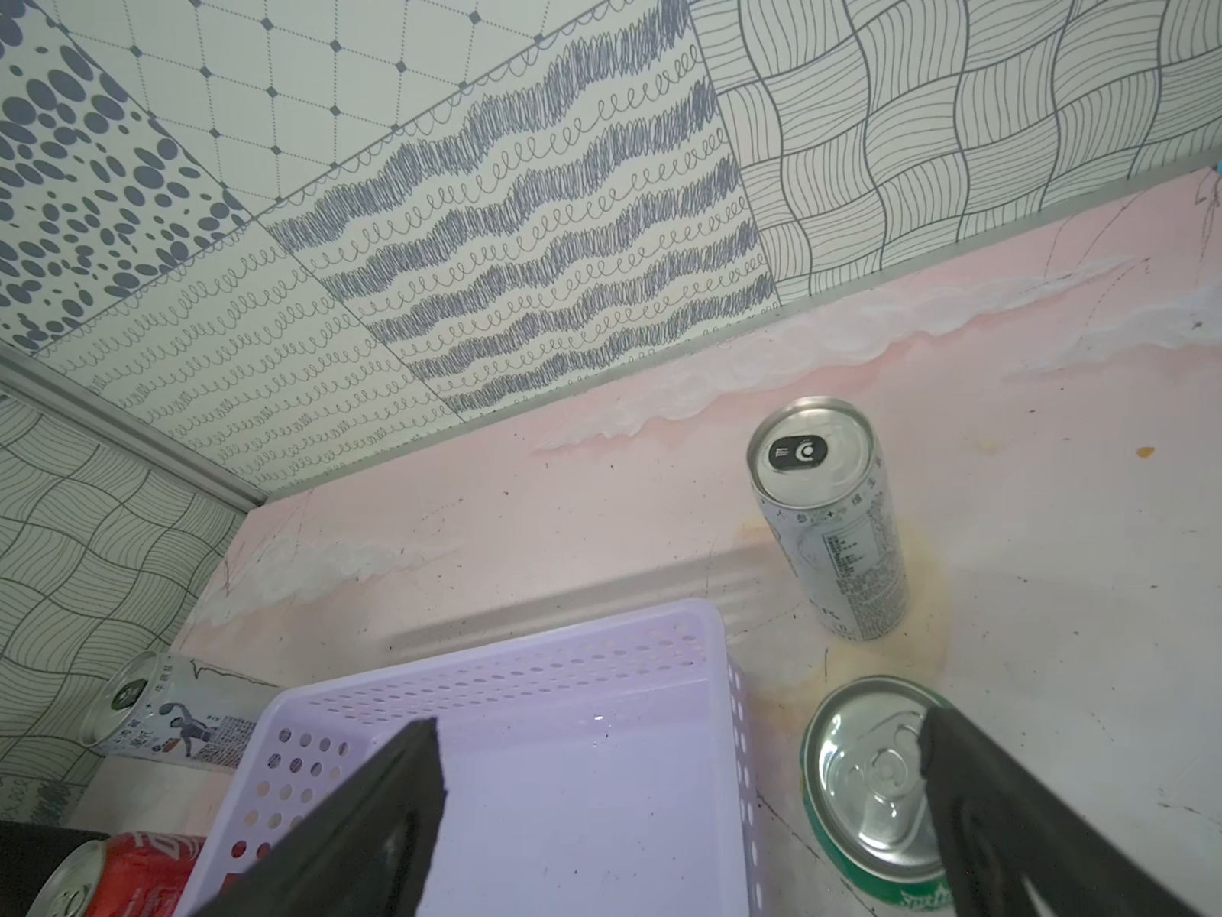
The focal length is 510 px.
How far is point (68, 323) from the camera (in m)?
0.55
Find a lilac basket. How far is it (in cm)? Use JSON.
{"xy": [595, 750], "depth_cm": 33.0}
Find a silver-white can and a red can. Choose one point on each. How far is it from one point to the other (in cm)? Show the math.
Silver-white can: pixel (814, 456), depth ≈ 21.5 cm
Red can: pixel (121, 876), depth ≈ 29.5 cm
Difference across the image ≈ 44.0 cm
Depth difference = 29.5 − 21.5 = 8.0 cm
Distance = √(difference across the image² + depth difference²) = √(44.0² + 8.0²) = 44.7 cm
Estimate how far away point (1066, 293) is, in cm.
38.3
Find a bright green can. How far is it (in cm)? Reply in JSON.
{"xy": [864, 800], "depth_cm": 16.8}
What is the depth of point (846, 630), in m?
0.29
